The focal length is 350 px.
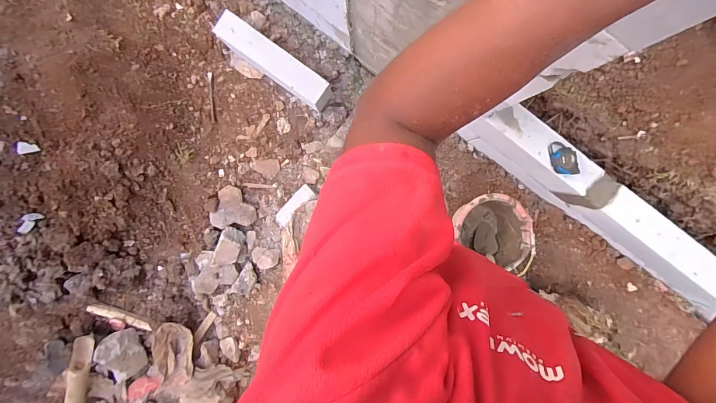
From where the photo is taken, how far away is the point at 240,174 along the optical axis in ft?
5.026

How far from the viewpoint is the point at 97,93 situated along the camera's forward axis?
134.9cm

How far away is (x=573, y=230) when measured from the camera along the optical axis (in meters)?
1.357

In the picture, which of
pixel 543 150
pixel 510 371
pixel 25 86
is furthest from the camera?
pixel 25 86

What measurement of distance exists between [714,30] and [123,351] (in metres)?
2.350

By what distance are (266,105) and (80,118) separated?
0.691 meters

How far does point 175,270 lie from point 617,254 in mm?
1783

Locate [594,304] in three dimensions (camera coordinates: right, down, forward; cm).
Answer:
(89.9, 39.2, 133.3)

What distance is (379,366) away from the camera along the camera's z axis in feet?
0.530

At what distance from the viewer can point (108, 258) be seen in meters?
1.361

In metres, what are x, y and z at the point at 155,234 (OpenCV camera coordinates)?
(-0.840, 0.137, 1.455)

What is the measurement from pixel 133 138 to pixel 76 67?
1.084 ft

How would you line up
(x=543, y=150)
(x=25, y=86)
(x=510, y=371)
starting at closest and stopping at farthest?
(x=510, y=371) → (x=543, y=150) → (x=25, y=86)

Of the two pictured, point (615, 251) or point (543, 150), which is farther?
point (615, 251)

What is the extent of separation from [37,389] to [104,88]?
1235 mm

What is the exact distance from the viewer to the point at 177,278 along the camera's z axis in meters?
1.518

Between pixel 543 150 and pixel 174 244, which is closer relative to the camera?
pixel 543 150

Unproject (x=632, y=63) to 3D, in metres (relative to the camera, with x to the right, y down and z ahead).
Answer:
(0.920, -0.464, 1.176)

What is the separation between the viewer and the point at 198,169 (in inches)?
58.46

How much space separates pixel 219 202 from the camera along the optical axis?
1501mm

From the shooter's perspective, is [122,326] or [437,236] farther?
[122,326]

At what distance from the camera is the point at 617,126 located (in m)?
1.282

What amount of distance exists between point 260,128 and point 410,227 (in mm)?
1416
